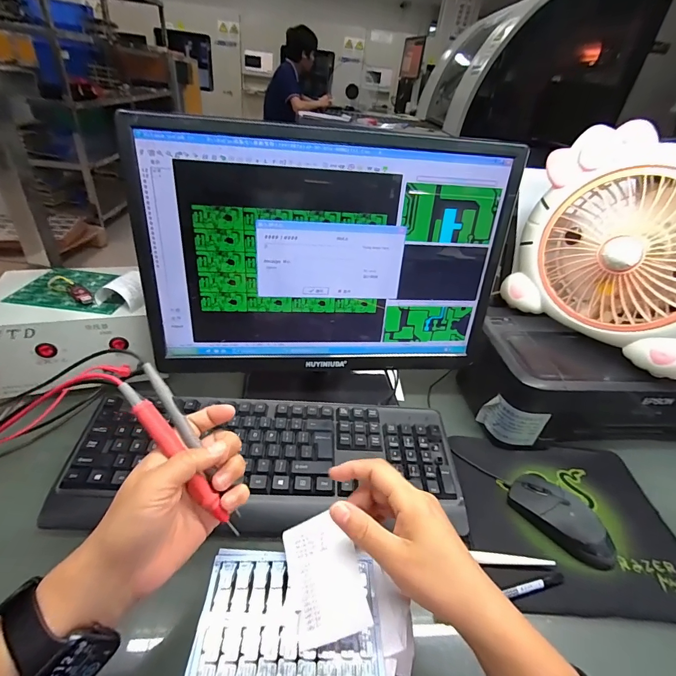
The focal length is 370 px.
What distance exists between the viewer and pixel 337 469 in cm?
31.7

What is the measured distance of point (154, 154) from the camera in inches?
14.83

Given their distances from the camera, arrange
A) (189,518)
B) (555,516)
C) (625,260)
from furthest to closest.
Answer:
(625,260) > (555,516) > (189,518)

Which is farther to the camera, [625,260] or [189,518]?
[625,260]

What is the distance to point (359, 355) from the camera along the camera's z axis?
1.707 ft

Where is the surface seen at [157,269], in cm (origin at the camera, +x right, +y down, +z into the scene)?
(-20.8, -7.9, 43.0)

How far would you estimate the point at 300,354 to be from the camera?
1.646ft

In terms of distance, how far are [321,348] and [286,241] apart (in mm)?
154

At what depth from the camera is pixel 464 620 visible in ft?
0.779

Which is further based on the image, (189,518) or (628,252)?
(628,252)

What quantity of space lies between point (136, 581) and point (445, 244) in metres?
0.442

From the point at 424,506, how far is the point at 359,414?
218mm

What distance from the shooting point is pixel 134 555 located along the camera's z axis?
0.240 m

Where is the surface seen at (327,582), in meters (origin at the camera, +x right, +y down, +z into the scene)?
(-0.008, 0.186, 0.282)

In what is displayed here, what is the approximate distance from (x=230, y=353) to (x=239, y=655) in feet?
1.039

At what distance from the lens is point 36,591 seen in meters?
0.227

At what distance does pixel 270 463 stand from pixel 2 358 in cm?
35.5

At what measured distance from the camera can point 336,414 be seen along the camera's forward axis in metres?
0.484

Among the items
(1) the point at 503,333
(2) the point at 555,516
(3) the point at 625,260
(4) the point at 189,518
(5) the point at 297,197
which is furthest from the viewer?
(5) the point at 297,197

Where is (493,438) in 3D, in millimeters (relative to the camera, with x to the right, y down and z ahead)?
(219, 142, 523)

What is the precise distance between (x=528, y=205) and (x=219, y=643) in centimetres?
65.0

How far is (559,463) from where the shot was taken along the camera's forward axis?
51.0 cm
